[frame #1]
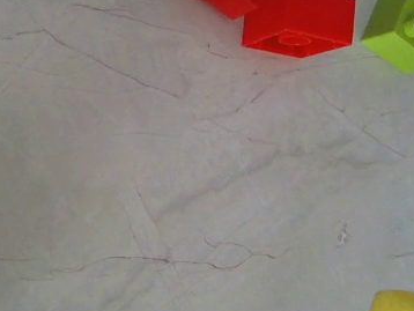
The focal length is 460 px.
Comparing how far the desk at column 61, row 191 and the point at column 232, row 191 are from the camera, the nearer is the desk at column 61, row 191.
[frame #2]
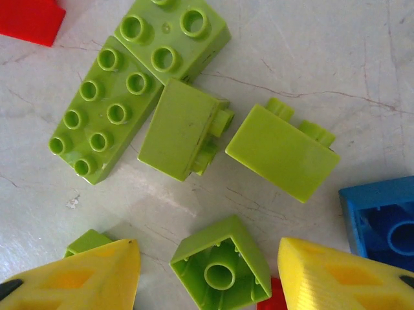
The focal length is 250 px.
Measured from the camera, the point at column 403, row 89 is 9.7 centimeters away.
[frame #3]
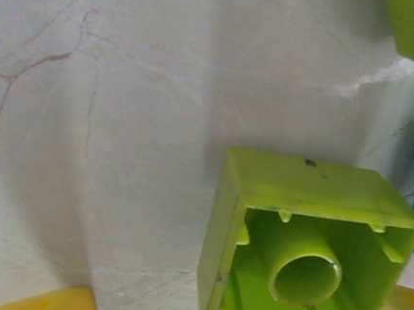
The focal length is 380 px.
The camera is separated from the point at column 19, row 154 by 7.5 centimeters.
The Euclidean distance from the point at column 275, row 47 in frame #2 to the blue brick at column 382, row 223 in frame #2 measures 7.8 centimeters.
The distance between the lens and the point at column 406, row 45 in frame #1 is 21.8 centimeters.
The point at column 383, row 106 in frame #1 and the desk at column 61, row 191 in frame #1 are 16.1 centimeters apart.
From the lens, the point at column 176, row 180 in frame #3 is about 7.9 centimeters away.
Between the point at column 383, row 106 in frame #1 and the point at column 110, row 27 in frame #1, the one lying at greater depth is the point at column 383, row 106 in frame #1.
